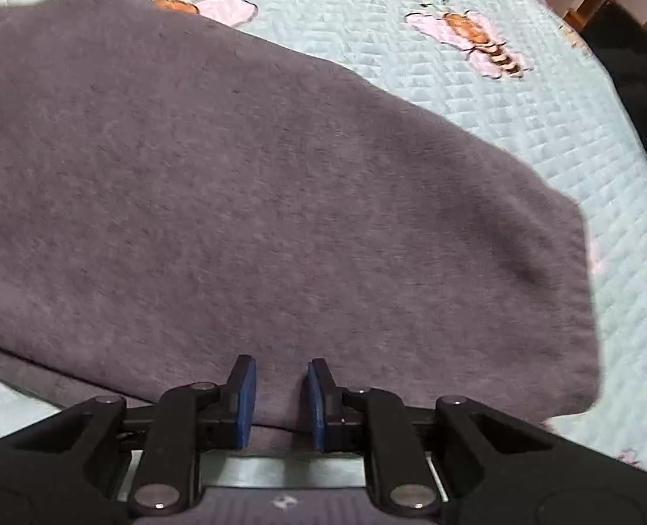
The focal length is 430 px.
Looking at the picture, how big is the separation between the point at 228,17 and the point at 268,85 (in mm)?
125

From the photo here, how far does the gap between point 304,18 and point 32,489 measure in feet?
1.13

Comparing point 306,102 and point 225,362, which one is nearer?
point 225,362

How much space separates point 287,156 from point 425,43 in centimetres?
25.1

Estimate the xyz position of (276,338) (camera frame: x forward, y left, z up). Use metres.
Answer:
(0.155, 0.017, -0.027)

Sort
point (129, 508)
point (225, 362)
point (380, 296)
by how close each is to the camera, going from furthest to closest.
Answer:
1. point (380, 296)
2. point (225, 362)
3. point (129, 508)

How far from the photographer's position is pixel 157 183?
0.534 ft

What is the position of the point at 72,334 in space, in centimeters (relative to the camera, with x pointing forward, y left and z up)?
(12.8, 8.4, -2.5)

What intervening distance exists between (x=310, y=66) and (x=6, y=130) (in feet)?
0.49

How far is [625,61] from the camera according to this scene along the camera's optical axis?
953 mm

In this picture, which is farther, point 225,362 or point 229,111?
point 229,111

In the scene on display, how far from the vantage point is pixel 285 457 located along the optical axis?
14.1 cm

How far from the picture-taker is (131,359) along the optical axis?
0.437 feet

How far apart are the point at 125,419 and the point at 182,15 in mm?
200

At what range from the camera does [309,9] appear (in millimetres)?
317

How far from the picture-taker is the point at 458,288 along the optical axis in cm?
18.4

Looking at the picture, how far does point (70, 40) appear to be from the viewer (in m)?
0.16

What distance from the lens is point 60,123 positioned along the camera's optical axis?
0.15m

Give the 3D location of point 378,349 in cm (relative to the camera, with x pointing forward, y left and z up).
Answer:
(16.5, -2.1, -3.4)

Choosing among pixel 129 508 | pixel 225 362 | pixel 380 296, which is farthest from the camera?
pixel 380 296

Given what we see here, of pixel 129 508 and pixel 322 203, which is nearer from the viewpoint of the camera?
pixel 129 508

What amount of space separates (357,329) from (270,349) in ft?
0.12

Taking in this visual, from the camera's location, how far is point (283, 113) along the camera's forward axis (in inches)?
7.58
